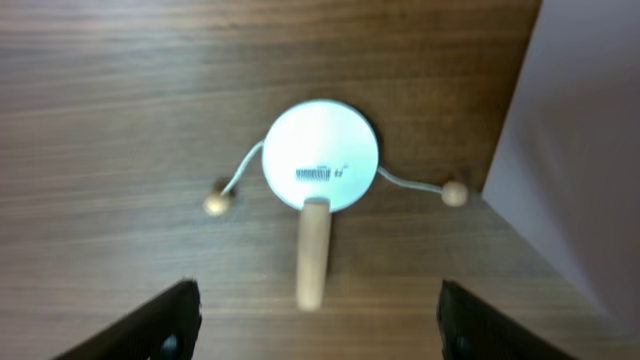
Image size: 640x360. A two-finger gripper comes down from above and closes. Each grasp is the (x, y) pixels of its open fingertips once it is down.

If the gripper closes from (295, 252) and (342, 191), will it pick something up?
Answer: No

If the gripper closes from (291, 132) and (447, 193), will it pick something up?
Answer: No

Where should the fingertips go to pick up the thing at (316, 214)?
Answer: [[276, 225], [360, 221]]

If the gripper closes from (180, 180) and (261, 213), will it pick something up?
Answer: Yes

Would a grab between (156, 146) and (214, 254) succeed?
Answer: No

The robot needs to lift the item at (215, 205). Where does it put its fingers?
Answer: [[193, 175], [251, 213]]

